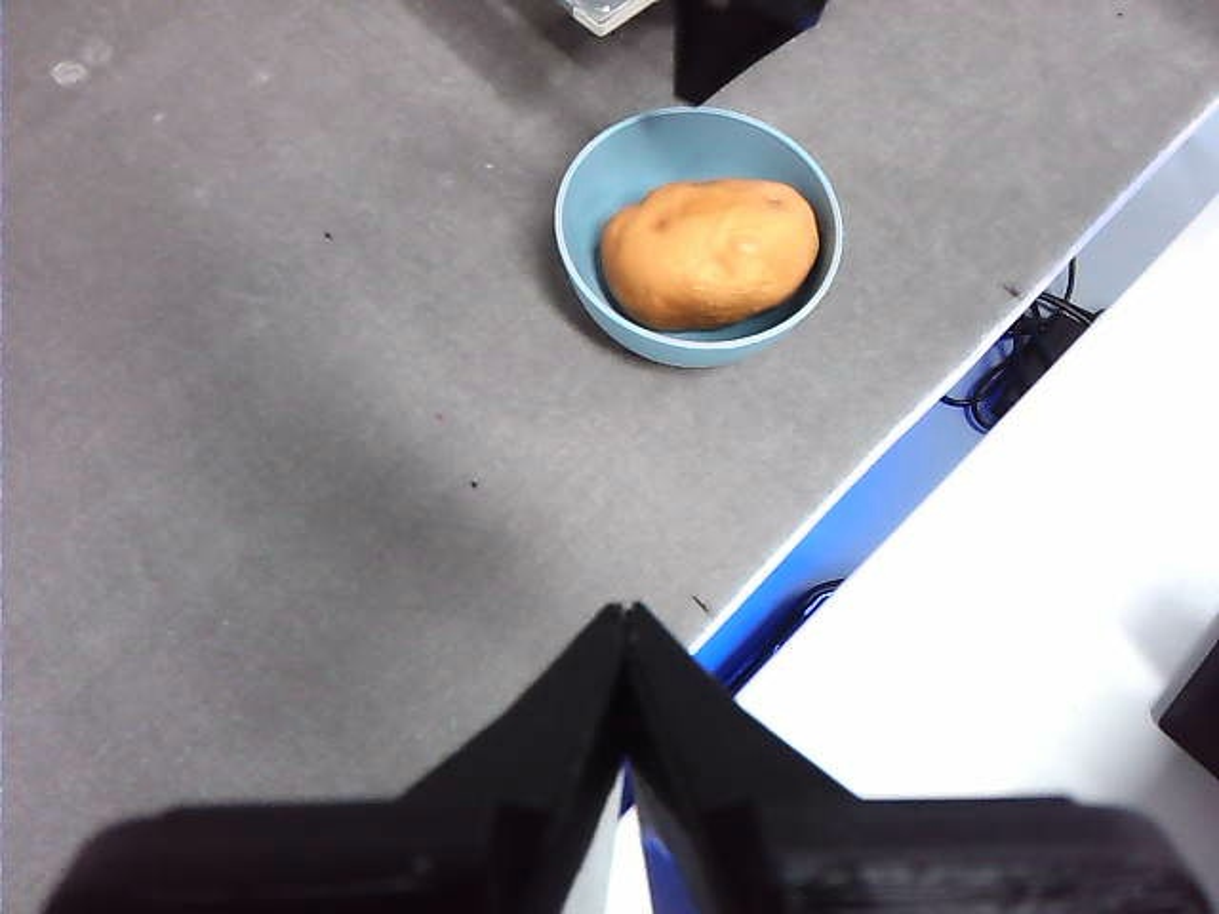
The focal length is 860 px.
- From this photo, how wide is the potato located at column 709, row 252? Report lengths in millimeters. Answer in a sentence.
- The potato located at column 709, row 252 is roughly 62 mm across.
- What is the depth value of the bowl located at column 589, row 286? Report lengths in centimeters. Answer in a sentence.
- In this image, the depth of the bowl located at column 589, row 286 is roughly 38.3 cm.
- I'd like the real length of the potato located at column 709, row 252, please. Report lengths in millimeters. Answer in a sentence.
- The longest side of the potato located at column 709, row 252 is approximately 92 mm.
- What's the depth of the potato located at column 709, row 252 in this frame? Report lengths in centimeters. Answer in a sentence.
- The z-distance from the camera to the potato located at column 709, row 252 is 35.1 cm.
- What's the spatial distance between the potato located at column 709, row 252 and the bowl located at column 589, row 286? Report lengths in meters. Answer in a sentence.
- As the crow flies, the potato located at column 709, row 252 to the bowl located at column 589, row 286 is 0.060 m.
